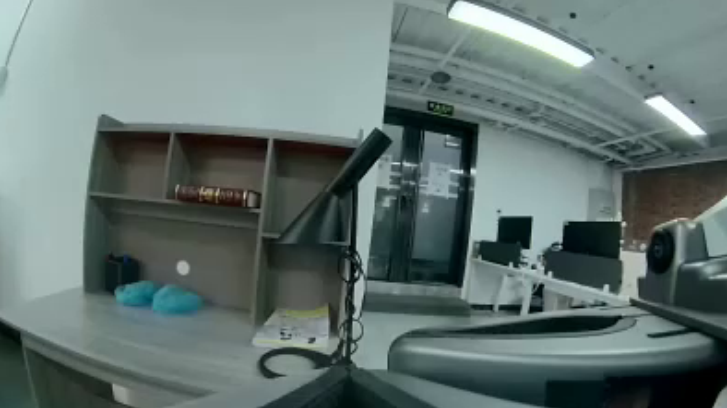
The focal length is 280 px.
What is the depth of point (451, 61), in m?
2.603
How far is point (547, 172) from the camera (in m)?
3.626
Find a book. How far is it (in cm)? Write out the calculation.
Pixel: (290, 325)
Edge pixels: (259, 328), (329, 328)
Apparent span = 329 - 259 = 70 px
Physical span ≈ 19.8 cm
Distance = focal length * physical span / apparent span = 280 * 19.8 / 70 = 79.2 cm
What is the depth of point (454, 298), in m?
3.545
